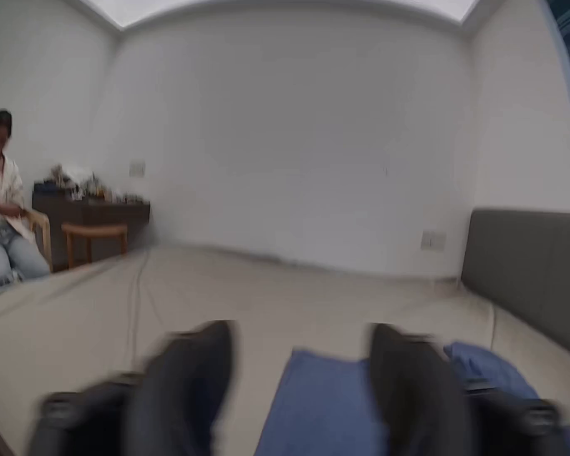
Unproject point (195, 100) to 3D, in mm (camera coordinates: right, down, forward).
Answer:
(-671, -923, 1504)

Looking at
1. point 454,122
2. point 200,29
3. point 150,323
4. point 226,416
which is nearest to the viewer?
point 226,416

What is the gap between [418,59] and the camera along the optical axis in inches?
48.20

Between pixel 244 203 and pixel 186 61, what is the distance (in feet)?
4.187

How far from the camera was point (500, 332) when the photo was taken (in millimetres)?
610

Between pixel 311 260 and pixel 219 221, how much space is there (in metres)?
0.662

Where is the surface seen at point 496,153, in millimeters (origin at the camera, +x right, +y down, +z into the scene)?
(1294, -450, 1018)

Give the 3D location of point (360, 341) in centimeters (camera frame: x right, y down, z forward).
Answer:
(22.4, 35.1, 64.9)

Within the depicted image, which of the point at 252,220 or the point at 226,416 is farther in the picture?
the point at 252,220

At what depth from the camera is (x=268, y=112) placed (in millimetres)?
1435

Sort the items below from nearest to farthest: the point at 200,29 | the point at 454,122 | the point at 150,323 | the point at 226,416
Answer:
the point at 226,416, the point at 150,323, the point at 454,122, the point at 200,29

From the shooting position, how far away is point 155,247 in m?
1.382

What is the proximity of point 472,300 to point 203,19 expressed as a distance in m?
2.806

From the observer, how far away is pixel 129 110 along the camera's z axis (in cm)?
160.9

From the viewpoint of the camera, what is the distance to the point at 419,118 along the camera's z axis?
4.207ft

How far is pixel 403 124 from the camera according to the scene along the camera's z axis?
1.306 m

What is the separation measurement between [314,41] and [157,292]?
177.9cm

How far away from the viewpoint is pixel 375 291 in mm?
1106

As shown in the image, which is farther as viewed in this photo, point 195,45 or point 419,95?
point 195,45

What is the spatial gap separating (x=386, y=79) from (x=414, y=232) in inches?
41.18

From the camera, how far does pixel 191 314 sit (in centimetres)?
70.1

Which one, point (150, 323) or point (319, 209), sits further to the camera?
point (319, 209)

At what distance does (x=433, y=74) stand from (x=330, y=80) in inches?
30.12
